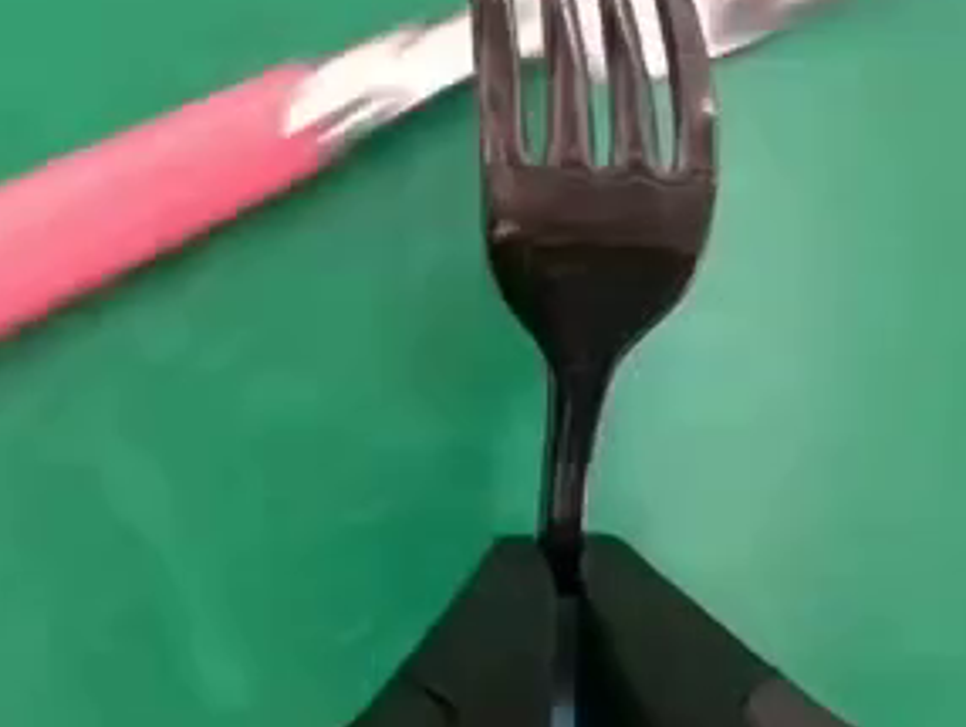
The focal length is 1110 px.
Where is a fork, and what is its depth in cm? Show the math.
Position in the image: (596, 224)
Opposite edges: (487, 201), (713, 184)
Size in pixels = sqrt((713 - 487)^2 + (201 - 184)^2) = 227 px
Real size: about 2.3 cm
Distance from the camera = focal length * real size / size in pixels = 1110 * 2.3 / 227 = 11.2 cm
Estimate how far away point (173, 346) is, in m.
0.145
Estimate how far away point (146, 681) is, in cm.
14.2
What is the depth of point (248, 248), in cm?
14.6
